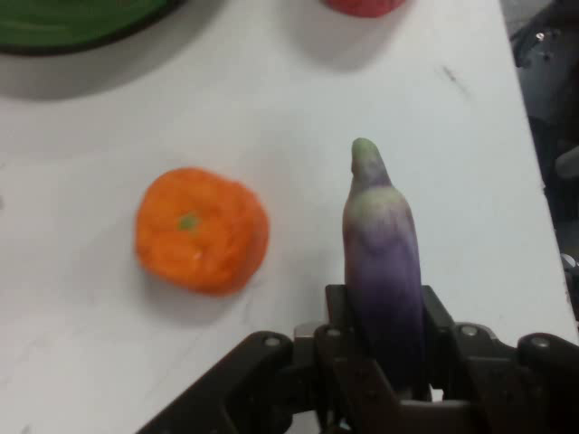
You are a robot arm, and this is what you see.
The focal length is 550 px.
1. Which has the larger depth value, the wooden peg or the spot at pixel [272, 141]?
I can't spot any wooden peg.
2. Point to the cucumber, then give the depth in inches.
I can't see the cucumber here.
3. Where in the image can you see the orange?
[202, 230]
